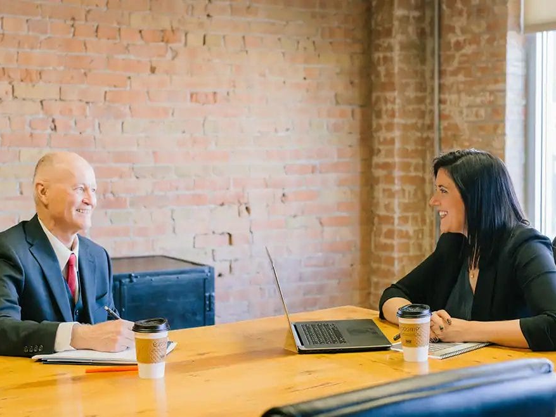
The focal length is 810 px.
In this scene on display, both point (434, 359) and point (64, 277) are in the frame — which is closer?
point (434, 359)

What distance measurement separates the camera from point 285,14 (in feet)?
16.1

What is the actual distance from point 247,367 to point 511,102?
3.18m

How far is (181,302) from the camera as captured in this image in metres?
3.95

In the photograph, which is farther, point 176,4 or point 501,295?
point 176,4

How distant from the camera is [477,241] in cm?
272

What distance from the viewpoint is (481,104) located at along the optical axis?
491 centimetres

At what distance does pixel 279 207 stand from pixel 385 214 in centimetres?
74

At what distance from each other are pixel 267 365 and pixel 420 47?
343 cm

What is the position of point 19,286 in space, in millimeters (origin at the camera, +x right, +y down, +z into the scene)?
(-815, 245, 2536)

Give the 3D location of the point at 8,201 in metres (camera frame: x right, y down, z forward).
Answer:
(-1.36, -0.03, 4.05)

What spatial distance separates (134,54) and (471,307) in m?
2.48

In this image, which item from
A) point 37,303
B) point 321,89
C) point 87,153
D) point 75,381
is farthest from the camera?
point 321,89

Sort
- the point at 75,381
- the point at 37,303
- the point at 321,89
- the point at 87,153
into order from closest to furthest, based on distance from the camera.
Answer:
the point at 75,381 < the point at 37,303 < the point at 87,153 < the point at 321,89

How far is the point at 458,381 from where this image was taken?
1.07m

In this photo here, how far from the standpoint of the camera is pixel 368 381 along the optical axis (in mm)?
2061

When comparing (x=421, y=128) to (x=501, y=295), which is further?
(x=421, y=128)

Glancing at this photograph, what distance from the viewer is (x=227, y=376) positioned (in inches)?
83.3

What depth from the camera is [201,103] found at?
181 inches

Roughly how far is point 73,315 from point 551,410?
187 cm

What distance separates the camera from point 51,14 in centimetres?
412

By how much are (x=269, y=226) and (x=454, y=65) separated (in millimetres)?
1532

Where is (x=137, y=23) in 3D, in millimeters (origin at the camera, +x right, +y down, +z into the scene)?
(-764, -1007, 4374)
